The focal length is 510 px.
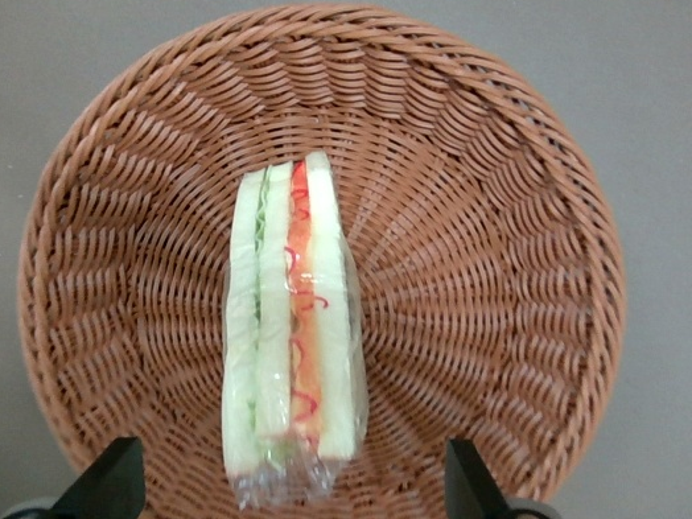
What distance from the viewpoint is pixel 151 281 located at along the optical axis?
11.31 inches

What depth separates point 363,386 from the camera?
22.3cm

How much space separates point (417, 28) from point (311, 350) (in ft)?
0.47

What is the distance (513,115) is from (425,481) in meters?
0.20

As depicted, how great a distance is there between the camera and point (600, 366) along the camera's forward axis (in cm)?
23.8

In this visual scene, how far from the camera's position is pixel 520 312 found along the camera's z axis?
28.2 cm

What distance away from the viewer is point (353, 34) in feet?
0.74

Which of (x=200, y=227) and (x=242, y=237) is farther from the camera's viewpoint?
(x=200, y=227)

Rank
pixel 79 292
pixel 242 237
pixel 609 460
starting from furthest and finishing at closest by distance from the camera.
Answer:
1. pixel 609 460
2. pixel 79 292
3. pixel 242 237

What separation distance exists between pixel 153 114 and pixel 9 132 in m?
0.11

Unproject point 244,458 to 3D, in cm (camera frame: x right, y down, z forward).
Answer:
(-3.6, 7.1, 17.9)

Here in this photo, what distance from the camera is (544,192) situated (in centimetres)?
24.3

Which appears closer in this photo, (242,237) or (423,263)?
(242,237)

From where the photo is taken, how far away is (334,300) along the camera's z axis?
0.674 feet

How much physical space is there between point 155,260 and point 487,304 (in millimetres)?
187

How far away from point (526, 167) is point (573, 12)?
0.332 feet

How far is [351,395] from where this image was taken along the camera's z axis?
0.19m

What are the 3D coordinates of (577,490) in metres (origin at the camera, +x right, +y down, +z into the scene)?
(0.144, 0.144, 0.314)

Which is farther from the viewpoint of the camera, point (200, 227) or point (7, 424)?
point (7, 424)

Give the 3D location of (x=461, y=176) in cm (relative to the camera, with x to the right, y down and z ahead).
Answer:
(6.1, -4.4, 27.6)

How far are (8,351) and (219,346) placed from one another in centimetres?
13.7

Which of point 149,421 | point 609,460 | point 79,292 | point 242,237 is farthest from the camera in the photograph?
point 609,460

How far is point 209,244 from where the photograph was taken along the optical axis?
0.28 meters
